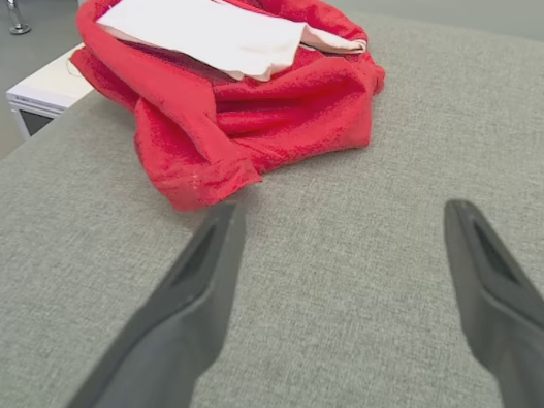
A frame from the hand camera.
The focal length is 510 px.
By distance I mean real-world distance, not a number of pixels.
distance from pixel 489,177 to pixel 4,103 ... 41 inches
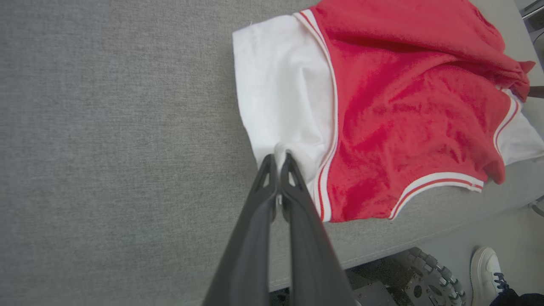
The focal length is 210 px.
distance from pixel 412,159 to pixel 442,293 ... 15 inches
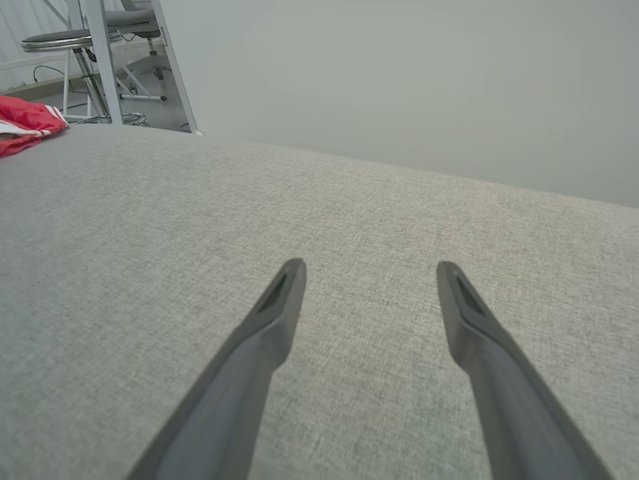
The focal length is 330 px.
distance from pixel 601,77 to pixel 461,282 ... 16 inches
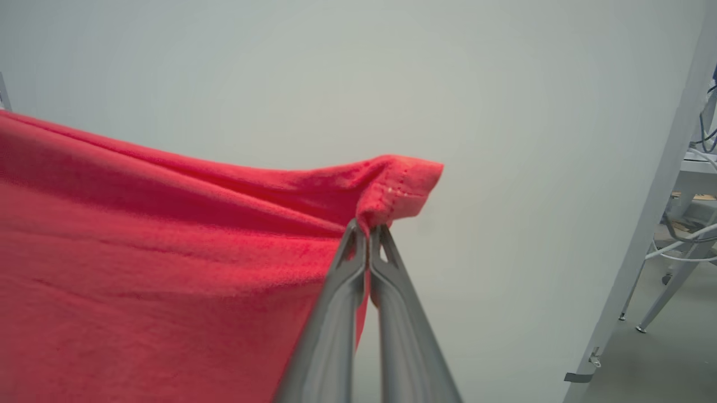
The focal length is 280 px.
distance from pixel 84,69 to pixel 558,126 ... 30 inches
